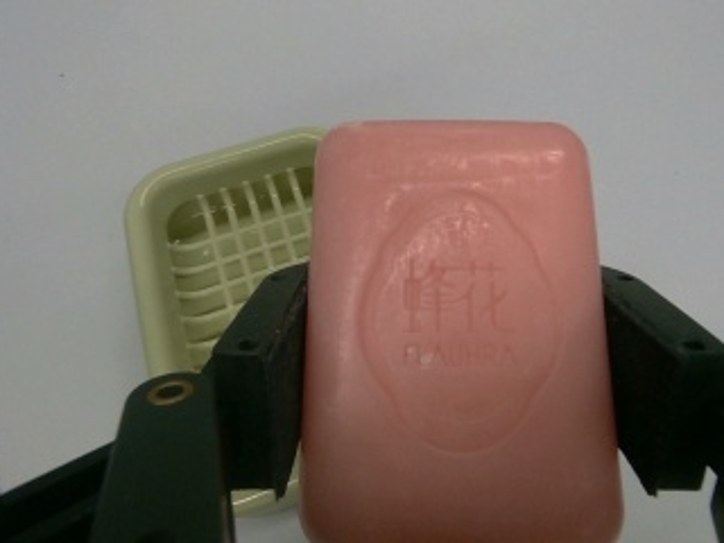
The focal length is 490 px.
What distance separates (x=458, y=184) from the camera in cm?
8.3

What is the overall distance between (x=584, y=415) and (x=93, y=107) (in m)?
0.24

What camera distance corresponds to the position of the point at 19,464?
0.17 metres

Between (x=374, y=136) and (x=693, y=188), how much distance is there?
0.598ft

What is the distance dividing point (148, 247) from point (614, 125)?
202mm

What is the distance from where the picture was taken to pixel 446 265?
0.262 feet

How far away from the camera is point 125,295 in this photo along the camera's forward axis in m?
0.20

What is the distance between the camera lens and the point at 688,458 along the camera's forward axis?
2.73 inches

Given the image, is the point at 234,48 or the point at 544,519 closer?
the point at 544,519

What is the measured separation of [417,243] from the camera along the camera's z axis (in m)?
0.08

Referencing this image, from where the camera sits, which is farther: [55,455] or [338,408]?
[55,455]

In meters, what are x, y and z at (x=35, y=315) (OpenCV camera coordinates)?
(-0.125, 0.017, 0.196)

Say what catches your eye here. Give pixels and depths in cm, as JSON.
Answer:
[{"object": "pink soap bar", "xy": [458, 329], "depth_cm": 7.8}, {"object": "pale green soap dish", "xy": [213, 256], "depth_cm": 18.5}]

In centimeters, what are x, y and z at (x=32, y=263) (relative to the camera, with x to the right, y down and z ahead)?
(-13.1, -0.3, 20.5)

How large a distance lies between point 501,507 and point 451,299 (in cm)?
3.3

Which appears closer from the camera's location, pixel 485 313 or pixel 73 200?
pixel 485 313

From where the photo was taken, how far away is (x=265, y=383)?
0.07m

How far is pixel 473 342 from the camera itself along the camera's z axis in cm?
7.7
